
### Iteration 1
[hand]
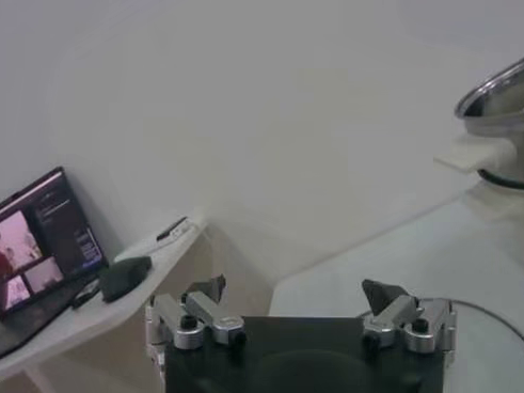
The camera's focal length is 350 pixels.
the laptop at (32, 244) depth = 83.3 cm
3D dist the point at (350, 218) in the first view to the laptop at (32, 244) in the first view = 72.4 cm

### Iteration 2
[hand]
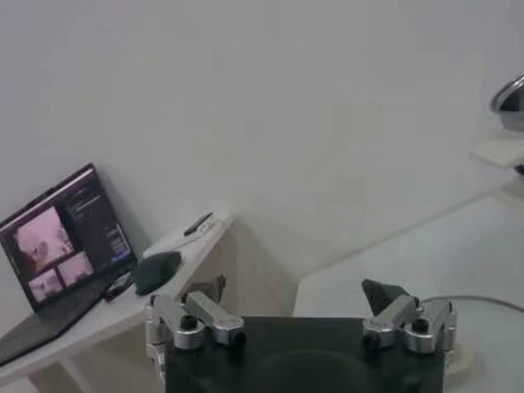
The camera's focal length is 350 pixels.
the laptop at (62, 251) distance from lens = 86.7 cm
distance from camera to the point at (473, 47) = 58.1 cm

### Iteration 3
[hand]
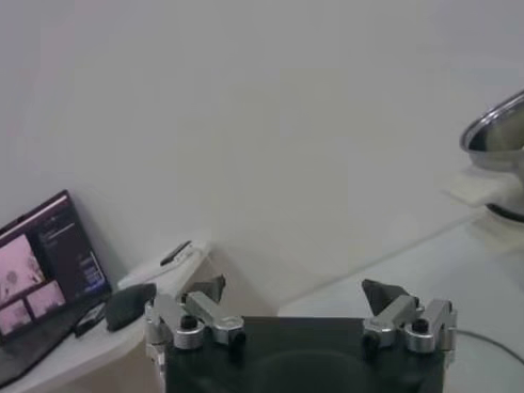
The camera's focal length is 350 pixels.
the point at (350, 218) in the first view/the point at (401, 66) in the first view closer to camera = the point at (401, 66) in the first view
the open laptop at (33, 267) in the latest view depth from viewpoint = 83.0 cm
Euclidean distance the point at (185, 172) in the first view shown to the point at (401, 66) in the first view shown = 46.7 cm
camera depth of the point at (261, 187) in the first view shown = 72.8 cm
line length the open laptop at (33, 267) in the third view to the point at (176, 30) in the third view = 62.0 cm
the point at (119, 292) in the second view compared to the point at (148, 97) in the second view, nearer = the point at (119, 292) in the second view
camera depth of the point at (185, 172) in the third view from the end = 74.8 cm
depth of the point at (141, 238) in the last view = 79.4 cm
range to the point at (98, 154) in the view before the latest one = 80.6 cm
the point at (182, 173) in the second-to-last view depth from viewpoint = 77.5 cm
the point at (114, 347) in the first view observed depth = 89.4 cm
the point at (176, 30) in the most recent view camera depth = 67.3 cm
